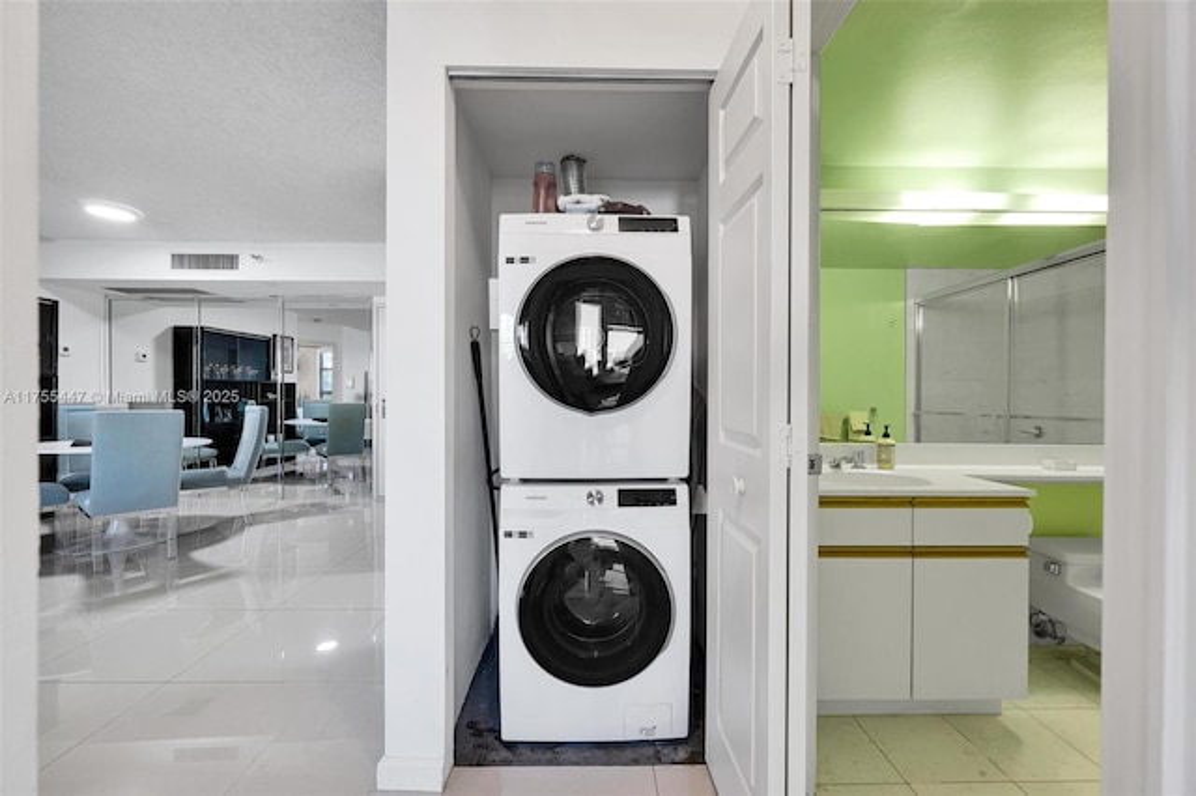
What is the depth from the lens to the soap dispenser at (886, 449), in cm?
272.9
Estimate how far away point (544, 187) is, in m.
2.32
